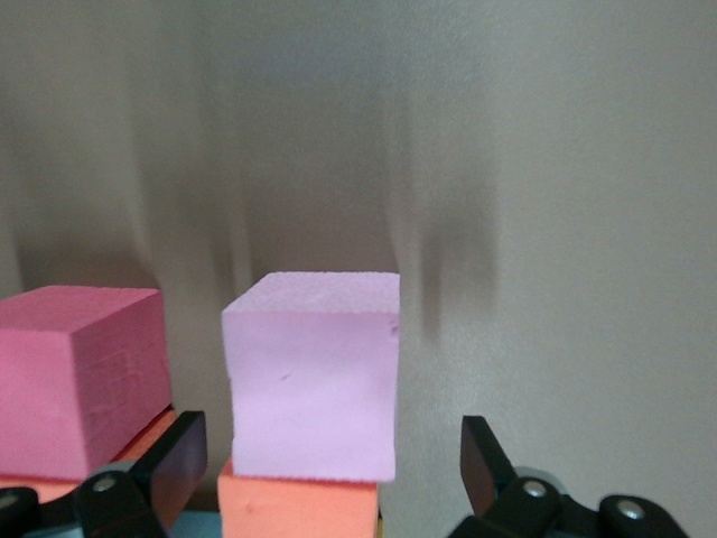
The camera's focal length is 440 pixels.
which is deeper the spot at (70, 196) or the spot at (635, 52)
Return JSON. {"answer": "spot at (70, 196)"}
